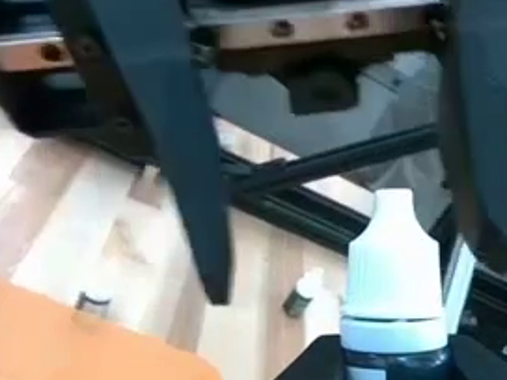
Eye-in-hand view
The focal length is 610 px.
Q: Which image direction, right or left, takes a centred tool away from the bottle at pixel <390, 323>?
A: right B: left
A: B
Q: To retreat from the bottle at pixel <390, 323>, should a gripper at the image's centre head left or right in the picture?
A: left B: right
A: A
